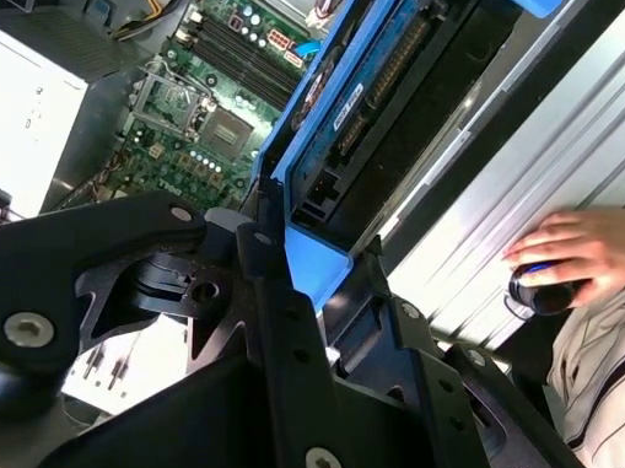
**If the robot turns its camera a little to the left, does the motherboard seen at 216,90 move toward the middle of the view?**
yes

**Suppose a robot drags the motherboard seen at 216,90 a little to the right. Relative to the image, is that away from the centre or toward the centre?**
toward the centre

